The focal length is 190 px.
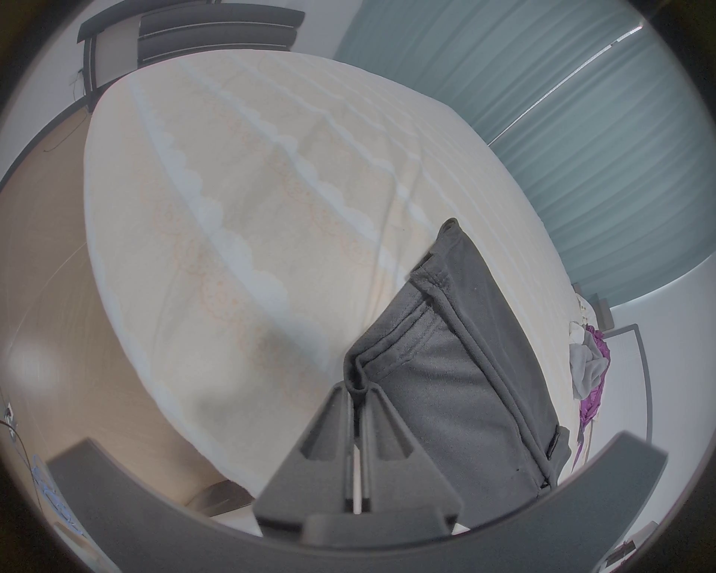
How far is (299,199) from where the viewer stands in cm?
11.7

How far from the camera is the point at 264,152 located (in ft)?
0.377

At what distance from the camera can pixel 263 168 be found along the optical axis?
0.363 feet

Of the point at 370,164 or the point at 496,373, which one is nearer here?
the point at 496,373

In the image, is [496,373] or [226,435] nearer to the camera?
[226,435]

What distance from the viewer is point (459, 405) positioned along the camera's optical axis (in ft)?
0.380

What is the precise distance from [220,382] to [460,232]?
22.1 cm

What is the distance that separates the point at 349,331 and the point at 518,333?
0.205 metres

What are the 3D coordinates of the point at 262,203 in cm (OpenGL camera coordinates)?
(-5.7, 5.0, -10.4)

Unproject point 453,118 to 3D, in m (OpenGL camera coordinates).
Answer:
(0.408, 0.715, -0.607)

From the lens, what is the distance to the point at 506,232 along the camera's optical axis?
30.3 centimetres

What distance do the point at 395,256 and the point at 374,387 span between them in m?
0.091

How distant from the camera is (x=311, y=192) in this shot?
0.124 metres

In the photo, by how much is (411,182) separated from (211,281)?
7.87 inches

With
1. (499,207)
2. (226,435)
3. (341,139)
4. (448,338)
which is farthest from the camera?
(499,207)

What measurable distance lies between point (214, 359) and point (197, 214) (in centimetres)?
7.6

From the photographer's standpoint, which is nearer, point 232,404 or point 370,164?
point 232,404

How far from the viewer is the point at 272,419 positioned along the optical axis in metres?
0.073

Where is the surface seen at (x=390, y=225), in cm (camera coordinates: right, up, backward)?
(2.6, 4.8, -14.9)

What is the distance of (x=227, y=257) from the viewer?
0.284 ft

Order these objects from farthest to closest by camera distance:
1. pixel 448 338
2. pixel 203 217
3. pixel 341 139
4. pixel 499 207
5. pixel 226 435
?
pixel 499 207, pixel 341 139, pixel 448 338, pixel 203 217, pixel 226 435

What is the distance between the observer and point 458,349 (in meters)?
0.129
